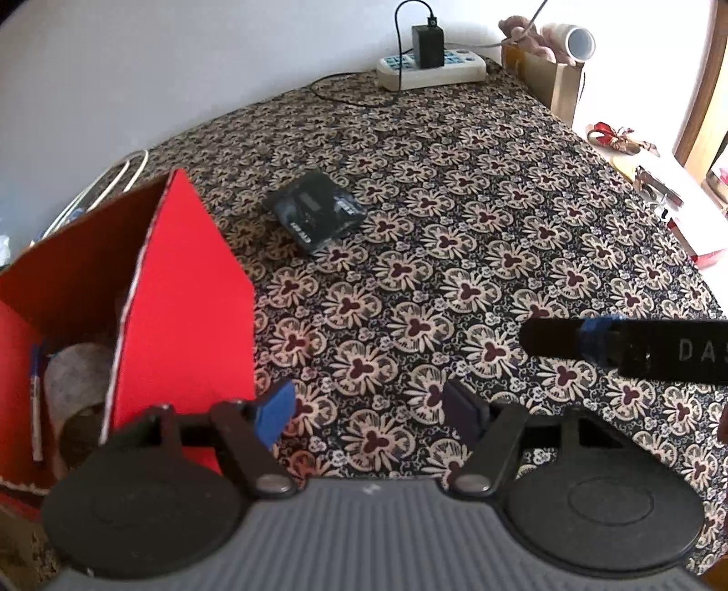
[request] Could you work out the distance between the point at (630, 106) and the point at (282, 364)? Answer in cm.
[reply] ~89 cm
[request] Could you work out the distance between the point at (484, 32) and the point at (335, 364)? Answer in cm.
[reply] ~63 cm
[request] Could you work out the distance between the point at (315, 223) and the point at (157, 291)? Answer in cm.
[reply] ~16 cm
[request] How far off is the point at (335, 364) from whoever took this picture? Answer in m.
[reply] ~0.22 m
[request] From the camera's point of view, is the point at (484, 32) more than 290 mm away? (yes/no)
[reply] Yes
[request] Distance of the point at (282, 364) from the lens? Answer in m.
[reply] ~0.23 m
